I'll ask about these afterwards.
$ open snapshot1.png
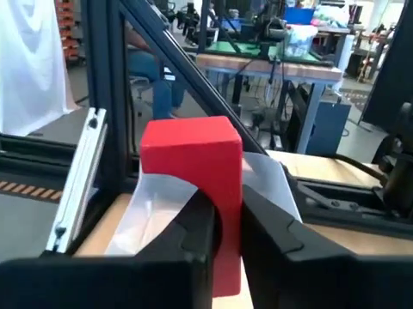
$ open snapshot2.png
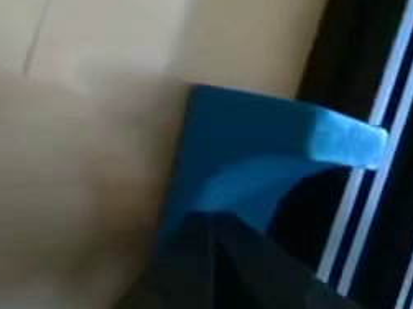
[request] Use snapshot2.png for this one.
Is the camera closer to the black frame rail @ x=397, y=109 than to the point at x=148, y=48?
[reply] No.
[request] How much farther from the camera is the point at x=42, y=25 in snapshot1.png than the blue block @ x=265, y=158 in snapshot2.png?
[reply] 226.0 cm.
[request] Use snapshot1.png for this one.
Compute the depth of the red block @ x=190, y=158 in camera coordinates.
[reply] 8.3 cm.
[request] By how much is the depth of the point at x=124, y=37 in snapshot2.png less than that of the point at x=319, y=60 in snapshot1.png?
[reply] 148.5 cm.
